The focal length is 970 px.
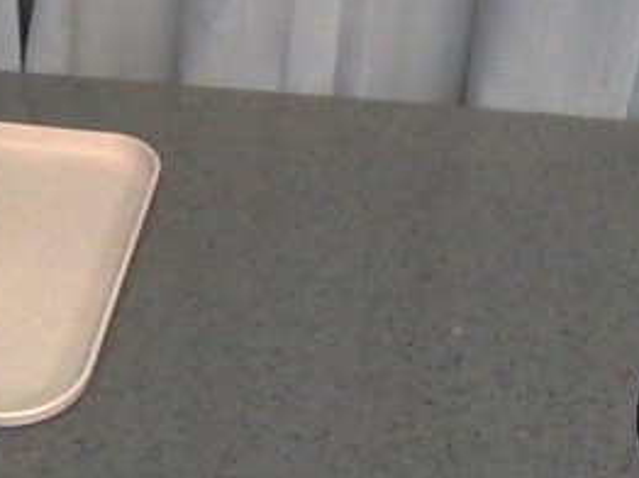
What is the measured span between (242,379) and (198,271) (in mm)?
79

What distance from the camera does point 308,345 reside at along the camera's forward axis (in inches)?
18.20

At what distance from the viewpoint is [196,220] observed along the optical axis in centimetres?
53.5

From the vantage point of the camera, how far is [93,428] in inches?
16.04

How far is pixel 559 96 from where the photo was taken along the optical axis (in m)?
0.637

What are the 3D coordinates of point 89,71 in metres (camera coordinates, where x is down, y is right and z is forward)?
(-0.119, -0.164, 0.675)

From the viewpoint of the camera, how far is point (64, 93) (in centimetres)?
64.5

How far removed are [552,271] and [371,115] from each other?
0.584 feet

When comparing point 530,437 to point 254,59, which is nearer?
point 530,437

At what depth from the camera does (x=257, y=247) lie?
51.9 centimetres

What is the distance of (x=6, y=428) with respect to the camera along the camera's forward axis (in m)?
0.402

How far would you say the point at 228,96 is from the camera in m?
0.657

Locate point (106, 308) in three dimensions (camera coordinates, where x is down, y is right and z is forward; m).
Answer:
(0.033, -0.102, 0.458)

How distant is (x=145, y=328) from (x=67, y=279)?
5.3cm

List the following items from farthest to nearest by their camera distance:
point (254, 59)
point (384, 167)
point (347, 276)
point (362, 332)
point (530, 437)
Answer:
point (254, 59), point (384, 167), point (347, 276), point (362, 332), point (530, 437)

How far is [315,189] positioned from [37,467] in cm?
24.6

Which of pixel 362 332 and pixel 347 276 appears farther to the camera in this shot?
pixel 347 276

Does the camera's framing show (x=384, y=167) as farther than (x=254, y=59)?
No

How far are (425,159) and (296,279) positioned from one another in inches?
5.85

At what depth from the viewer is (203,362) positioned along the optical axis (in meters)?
0.446

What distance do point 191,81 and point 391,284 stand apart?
0.239 meters

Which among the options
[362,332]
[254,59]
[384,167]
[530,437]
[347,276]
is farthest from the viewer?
[254,59]

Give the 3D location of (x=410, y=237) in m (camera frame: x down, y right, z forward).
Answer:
(-0.001, 0.047, 0.538)
